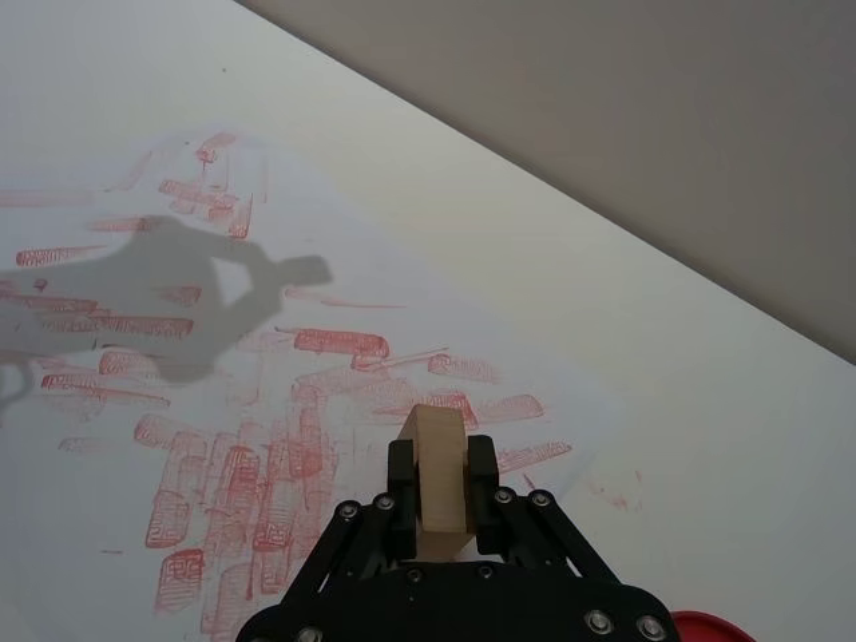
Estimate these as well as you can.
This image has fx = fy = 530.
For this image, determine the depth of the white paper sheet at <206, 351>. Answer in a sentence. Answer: From where the picture was taken, the white paper sheet at <206, 351> is about 0.228 meters away.
